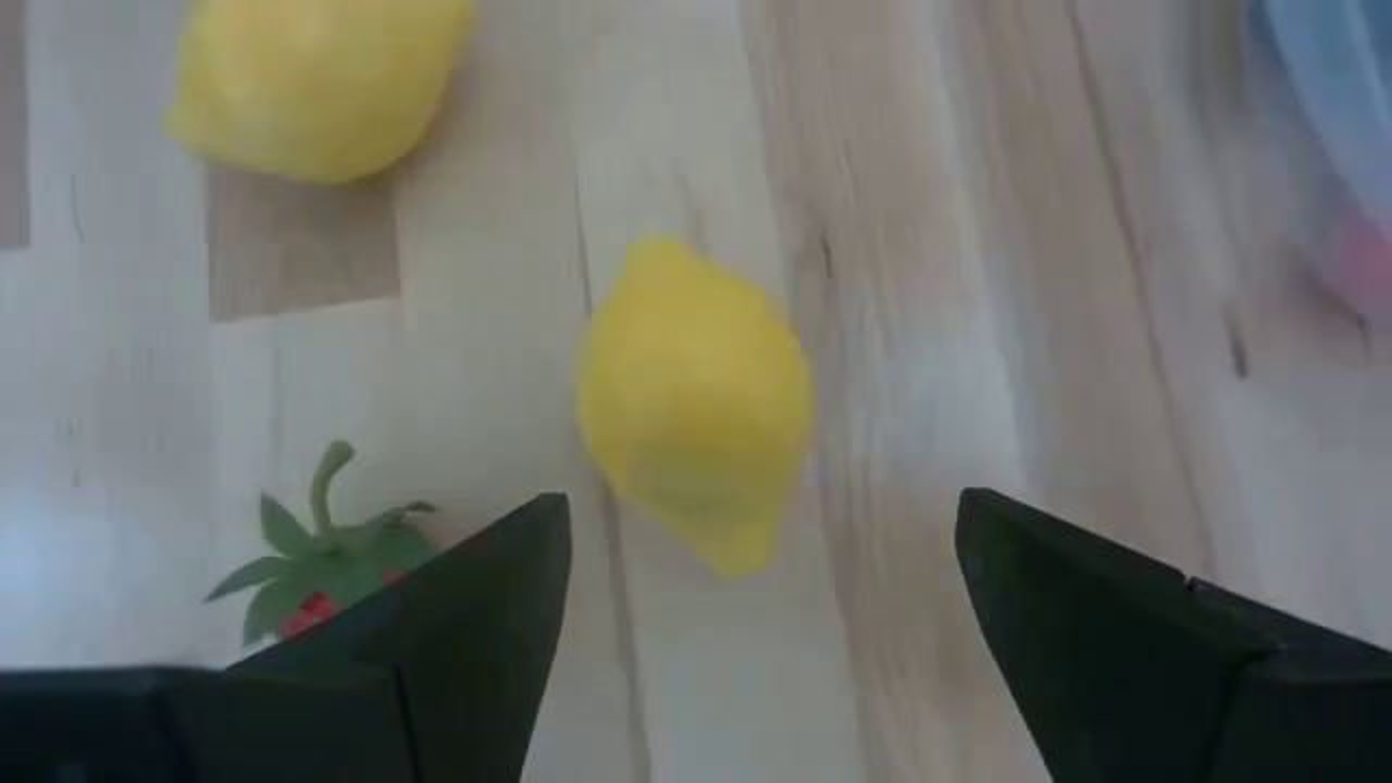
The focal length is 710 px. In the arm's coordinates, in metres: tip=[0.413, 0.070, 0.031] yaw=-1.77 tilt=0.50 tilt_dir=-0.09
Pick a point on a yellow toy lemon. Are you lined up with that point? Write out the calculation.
Yellow toy lemon: pixel (692, 409)
Spot straight below the gripper: (762, 513)
Offset right in the picture ≈ -0.012 m
Offset up in the picture ≈ 0.018 m
Picture right, in the arm's axes = (cos(yaw), sin(yaw)) = (cos(-1.77), sin(-1.77)) = (-0.198, -0.980)
Picture up, in the arm's axes = (-sin(yaw), cos(yaw)) = (0.980, -0.198)
Move = offset right · picture right + offset up · picture up = -0.012 · (-0.198, -0.980) + 0.018 · (0.980, -0.198) = (0.020, 0.008) m
New position = tip + move = (0.413, 0.070) + (0.020, 0.008) = (0.433, 0.078) m
Distance to move = √(0.020² + 0.008²) = 0.022 m
Lined up (within 0.02 m)? 0.022 ≥ 0.02, so no
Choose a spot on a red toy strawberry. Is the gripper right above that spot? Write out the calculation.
Red toy strawberry: pixel (336, 564)
Spot straight below the gripper: (762, 513)
Offset right in the picture ≈ -0.092 m
Offset up in the picture ≈ -0.011 m
Picture right, in the arm's axes = (cos(yaw), sin(yaw)) = (cos(-1.77), sin(-1.77)) = (-0.198, -0.980)
Picture up, in the arm's axes = (-sin(yaw), cos(yaw)) = (0.980, -0.198)
Move = offset right · picture right + offset up · picture up = -0.092 · (-0.198, -0.980) + (-0.011) · (0.980, -0.198) = (0.007, 0.092) m
New position = tip + move = (0.413, 0.070) + (0.007, 0.092) = (0.420, 0.162) m
Distance to move = √(0.007² + 0.092²) = 0.092 m
Lined up (within 0.02 m)? 0.092 ≥ 0.02, so no
